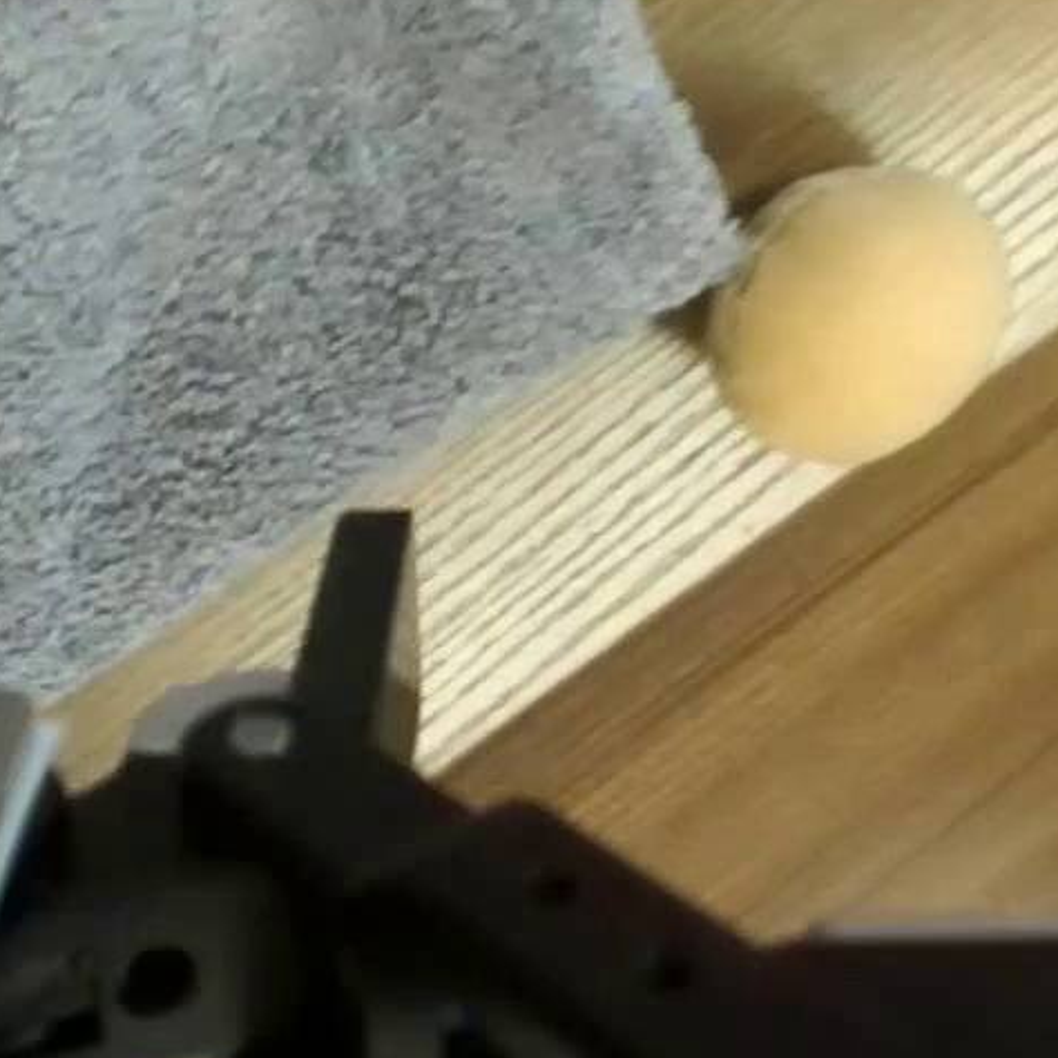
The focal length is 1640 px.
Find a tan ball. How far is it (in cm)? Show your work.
Pixel: (858, 318)
Edge pixels: (742, 423), (969, 196)
Apparent size = sqrt((969 - 742)^2 + (423 - 196)^2) = 321 px
Physical size ≈ 5.1 cm
Depth = focal length * physical size / apparent size = 1640 * 5.1 / 321 = 26.1 cm
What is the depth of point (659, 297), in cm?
25.3
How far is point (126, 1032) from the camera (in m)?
0.110
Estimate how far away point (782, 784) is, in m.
0.329
